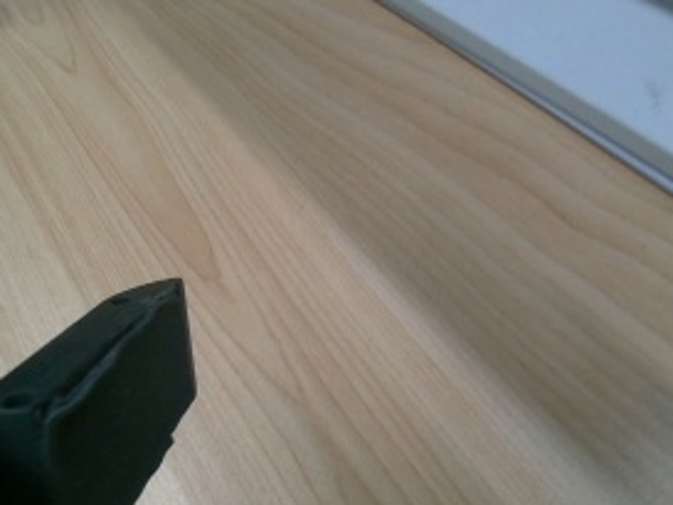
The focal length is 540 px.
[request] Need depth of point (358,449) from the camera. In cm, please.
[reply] 14.7
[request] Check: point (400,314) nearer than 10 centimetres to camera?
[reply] no
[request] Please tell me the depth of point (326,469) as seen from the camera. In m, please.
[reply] 0.145
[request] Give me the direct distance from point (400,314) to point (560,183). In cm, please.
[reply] 7.9
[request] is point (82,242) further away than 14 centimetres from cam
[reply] yes
